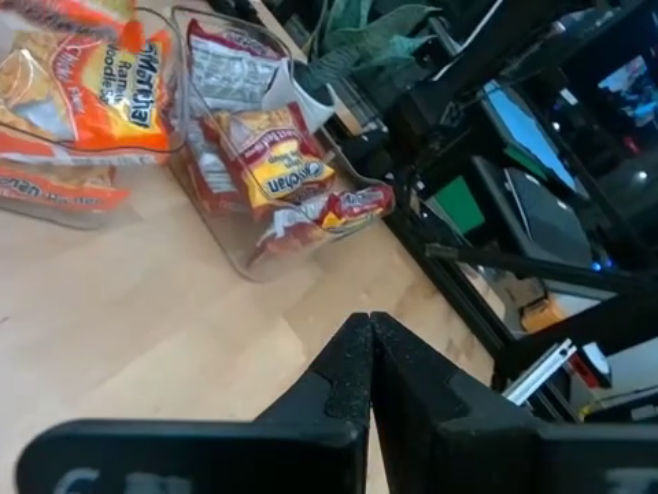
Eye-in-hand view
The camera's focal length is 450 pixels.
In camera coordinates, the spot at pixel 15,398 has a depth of 0.25 metres.
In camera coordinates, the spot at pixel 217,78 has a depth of 0.45 metres.
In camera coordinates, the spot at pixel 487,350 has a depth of 0.70 metres.
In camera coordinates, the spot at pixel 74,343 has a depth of 0.29 metres.
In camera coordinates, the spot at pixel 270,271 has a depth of 0.46 metres.
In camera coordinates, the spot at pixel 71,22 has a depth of 0.30 metres.
